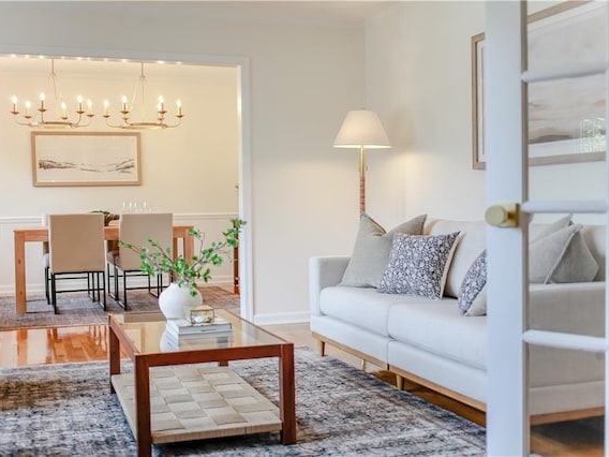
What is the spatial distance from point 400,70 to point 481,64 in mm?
1072

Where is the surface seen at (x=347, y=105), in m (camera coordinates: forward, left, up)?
(6.05, -0.36, 1.02)

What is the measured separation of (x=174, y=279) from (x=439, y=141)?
3126mm

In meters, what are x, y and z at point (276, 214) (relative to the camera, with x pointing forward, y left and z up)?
(5.88, 0.23, 0.12)

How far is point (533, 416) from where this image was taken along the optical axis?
161 cm

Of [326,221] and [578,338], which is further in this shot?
[326,221]

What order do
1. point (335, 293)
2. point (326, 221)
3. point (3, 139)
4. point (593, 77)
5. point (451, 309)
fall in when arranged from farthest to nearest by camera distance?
point (3, 139), point (326, 221), point (335, 293), point (451, 309), point (593, 77)

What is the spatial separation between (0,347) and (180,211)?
12.2 ft

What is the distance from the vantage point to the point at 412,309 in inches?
136

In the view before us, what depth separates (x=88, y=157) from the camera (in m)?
8.08

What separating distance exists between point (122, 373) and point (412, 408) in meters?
1.58

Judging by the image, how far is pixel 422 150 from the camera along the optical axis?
5.20 metres

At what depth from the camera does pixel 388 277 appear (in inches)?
161

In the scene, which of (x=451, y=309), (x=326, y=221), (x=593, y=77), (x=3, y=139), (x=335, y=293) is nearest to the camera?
(x=593, y=77)

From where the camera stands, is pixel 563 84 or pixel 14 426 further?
pixel 14 426

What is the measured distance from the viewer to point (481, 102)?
453 cm

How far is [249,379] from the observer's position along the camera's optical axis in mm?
3924

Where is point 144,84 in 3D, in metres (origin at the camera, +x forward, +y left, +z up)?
(8.23, 1.82, 1.64)

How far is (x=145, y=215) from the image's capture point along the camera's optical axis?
674 centimetres

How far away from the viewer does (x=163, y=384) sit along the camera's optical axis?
352 centimetres

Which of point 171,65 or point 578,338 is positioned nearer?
point 578,338

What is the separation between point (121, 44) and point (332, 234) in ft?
7.36

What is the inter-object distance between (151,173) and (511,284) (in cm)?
710
